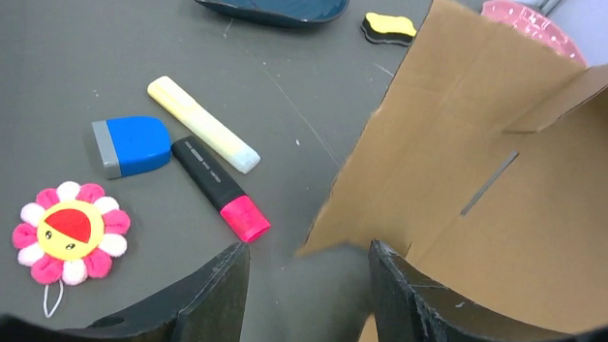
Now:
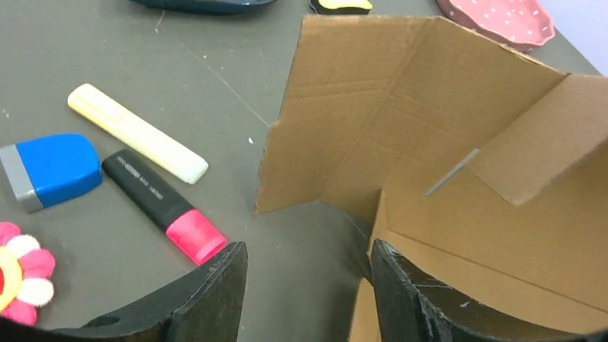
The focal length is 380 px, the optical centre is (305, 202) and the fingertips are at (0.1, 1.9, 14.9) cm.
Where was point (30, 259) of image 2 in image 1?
[111, 217]
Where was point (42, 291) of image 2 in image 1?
[118, 244]
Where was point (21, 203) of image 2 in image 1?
[106, 170]
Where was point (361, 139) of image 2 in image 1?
[412, 152]
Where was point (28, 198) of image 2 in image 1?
[112, 166]
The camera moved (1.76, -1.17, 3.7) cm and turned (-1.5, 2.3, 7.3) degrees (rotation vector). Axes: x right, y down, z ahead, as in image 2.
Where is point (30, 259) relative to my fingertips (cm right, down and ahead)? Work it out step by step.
Match in image 1: (111, 217)
Lens distortion: small
Without the rotation = (111, 217) rotated by (1.5, -2.3, -7.3) degrees = (95, 233)
Parallax in x = 95 − 30 = 65 px
Pixels from centre = 95 − 305 = -210 px
Depth = (focal length × move right − pixels from centre × move ahead) ÷ parallax = (380 × 1.76 − (-210) × 3.7) ÷ 65 = (668.8 − (-777)) ÷ 65 = 1445.8 ÷ 65 = 22.2 cm
Right of the camera ≈ -16.3 cm
Down from the camera ≈ 3.4 cm
Offset = (right, down, depth) − fingertips = (-16.3, 3.4, 22.2) − (0.1, 1.9, 14.9) = (-16.4, 1.5, 7.3) cm
Between the fingers? no
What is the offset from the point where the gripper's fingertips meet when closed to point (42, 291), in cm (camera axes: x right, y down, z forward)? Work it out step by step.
Match in image 1: (118, 244)
Lens distortion: small
Without the rotation = (118, 244) rotated by (1.5, -2.3, -7.3) degrees = (106, 260)
Parallax in x = 106 − 42 = 64 px
Pixels from centre = 106 − 305 = -199 px
Depth = (focal length × move right − pixels from centre × move ahead) ÷ parallax = (380 × 1.76 − (-199) × 3.7) ÷ 64 = (668.8 − (-736.3)) ÷ 64 = 1405.1 ÷ 64 = 22.0 cm
Right of the camera ≈ -15.5 cm
Down from the camera ≈ 5.2 cm
Offset = (right, down, depth) − fingertips = (-15.5, 5.2, 22.0) − (0.1, 1.9, 14.9) = (-15.6, 3.3, 7.1) cm
Between the fingers? no
